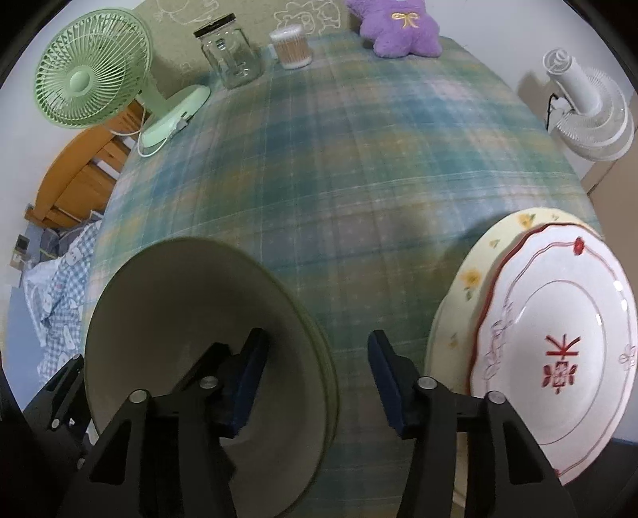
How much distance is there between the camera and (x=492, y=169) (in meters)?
0.172

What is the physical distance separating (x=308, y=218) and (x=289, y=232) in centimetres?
1.9

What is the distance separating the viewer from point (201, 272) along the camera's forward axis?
0.103 metres

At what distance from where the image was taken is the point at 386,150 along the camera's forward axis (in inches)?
7.98

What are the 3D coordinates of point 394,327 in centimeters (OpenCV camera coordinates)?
(5.2, 3.7, 15.7)

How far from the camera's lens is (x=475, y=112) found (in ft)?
0.643

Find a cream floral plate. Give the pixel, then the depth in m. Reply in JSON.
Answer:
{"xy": [471, 279], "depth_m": 0.115}

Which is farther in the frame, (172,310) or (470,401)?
(172,310)

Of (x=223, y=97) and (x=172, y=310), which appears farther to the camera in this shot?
(x=223, y=97)

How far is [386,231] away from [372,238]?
0.041 feet

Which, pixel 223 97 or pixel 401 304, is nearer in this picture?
pixel 401 304

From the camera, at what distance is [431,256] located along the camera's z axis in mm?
165

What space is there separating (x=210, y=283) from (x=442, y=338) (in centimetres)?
11.7

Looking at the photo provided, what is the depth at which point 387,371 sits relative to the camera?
8.5 centimetres

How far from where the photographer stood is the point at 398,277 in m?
0.166

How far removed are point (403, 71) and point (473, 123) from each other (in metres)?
0.139

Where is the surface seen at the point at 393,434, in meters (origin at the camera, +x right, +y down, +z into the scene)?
(0.051, 0.108, 0.134)

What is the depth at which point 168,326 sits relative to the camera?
117 millimetres
